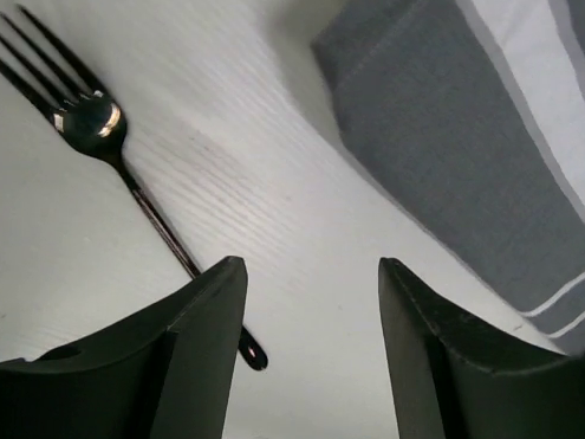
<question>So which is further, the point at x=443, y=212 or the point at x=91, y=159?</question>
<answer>the point at x=443, y=212</answer>
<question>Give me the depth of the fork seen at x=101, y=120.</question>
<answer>around 6.8 in</answer>
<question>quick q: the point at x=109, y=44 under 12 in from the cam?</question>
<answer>yes</answer>
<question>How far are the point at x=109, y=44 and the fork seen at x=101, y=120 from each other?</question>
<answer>around 1.1 in</answer>
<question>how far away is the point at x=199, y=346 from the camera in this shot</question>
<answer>around 4.0 in</answer>
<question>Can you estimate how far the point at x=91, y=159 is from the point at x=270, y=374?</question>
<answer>around 6.6 in</answer>
